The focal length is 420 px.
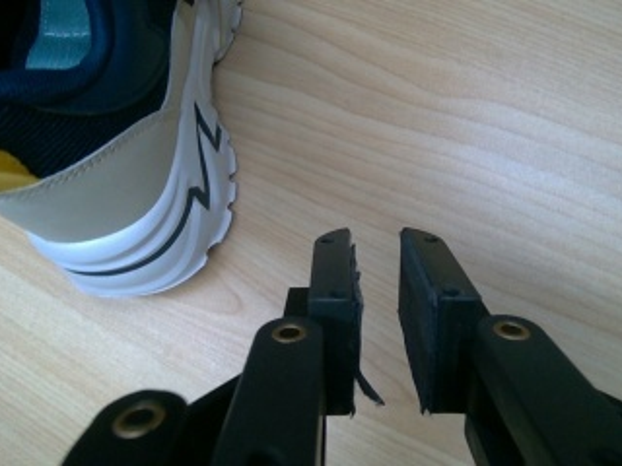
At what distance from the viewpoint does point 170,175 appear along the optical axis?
15.8 cm

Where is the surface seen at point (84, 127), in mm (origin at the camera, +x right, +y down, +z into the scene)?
(-63, -30, 123)

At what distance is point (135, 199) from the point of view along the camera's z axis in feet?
0.49

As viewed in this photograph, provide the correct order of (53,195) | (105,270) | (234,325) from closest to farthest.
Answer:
(53,195) < (105,270) < (234,325)

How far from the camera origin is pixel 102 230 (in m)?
0.15

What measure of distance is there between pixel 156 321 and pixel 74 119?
0.329 feet

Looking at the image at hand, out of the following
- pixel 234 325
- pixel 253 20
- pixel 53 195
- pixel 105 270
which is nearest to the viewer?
pixel 53 195

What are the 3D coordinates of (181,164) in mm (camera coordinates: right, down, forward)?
(-48, -26, 162)

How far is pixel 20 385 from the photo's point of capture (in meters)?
0.20

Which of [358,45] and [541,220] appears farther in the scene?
[358,45]

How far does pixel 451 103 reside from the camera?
18.2 centimetres

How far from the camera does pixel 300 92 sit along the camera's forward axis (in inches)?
7.78

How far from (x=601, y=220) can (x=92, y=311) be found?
0.22 m

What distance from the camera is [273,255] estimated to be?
7.31 inches

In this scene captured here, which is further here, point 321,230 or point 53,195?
point 321,230

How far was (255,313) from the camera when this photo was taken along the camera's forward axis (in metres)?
0.18

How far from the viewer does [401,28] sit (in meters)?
0.19

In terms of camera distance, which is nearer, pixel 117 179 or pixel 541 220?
pixel 117 179

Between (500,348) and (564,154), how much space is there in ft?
0.45

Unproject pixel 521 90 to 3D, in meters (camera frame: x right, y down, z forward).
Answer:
(0.092, -0.062, 0.177)

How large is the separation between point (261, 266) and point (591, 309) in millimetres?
135

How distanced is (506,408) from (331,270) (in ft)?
0.14

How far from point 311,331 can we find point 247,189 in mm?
129
